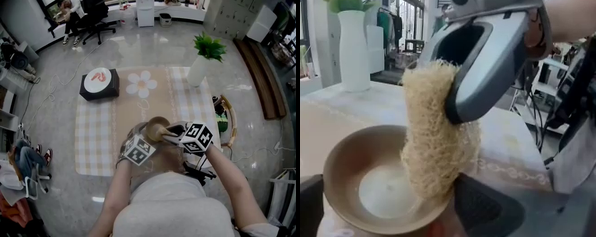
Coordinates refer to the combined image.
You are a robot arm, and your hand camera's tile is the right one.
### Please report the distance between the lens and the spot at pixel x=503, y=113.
Seen from the camera, the spot at pixel x=503, y=113 lies at a depth of 37.5 centimetres.

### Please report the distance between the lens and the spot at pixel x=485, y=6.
Seen from the camera, the spot at pixel x=485, y=6 lies at a depth of 12.8 centimetres.

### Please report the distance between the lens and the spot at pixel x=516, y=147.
Seen from the camera, the spot at pixel x=516, y=147 lies at a depth of 25.5 centimetres.

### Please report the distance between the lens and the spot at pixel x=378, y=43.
Seen from the camera, the spot at pixel x=378, y=43 lies at a depth of 231.8 centimetres.

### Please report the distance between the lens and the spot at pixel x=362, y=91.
Seen from the camera, the spot at pixel x=362, y=91 lies at a depth of 33.7 centimetres.

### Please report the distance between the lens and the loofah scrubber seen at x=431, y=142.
Seen from the camera, the loofah scrubber seen at x=431, y=142 lies at a depth of 9.5 centimetres.

